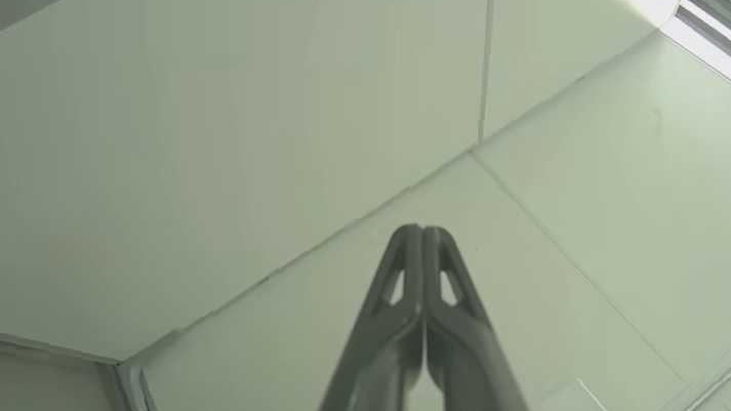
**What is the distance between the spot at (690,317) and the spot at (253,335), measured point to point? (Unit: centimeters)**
94.3 centimeters

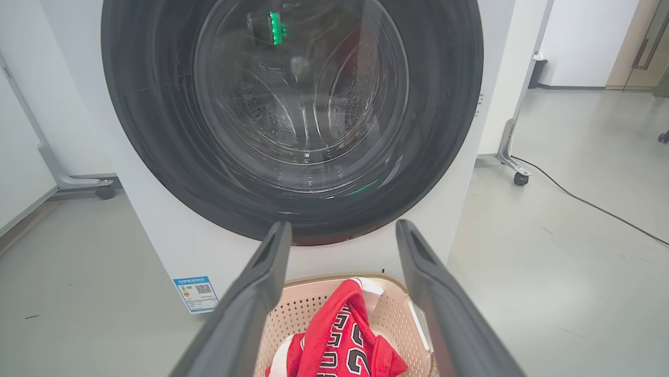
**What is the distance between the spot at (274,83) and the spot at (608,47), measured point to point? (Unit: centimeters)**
354.7 centimeters

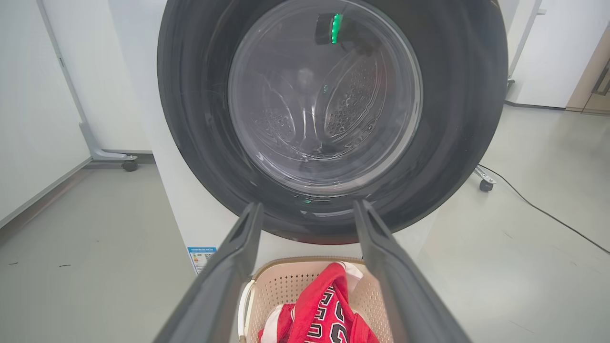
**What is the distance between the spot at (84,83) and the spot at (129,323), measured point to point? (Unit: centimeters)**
83.6 centimeters

